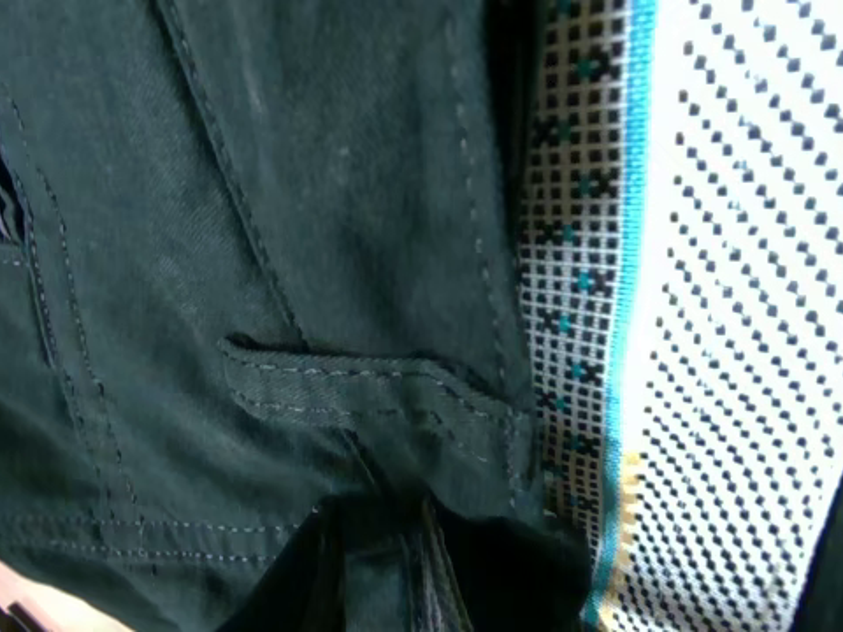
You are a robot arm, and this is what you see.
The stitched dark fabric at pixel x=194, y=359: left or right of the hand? Left, judging by the image.
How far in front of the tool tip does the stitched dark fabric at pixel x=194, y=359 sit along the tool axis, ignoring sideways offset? 0.028 metres ahead.
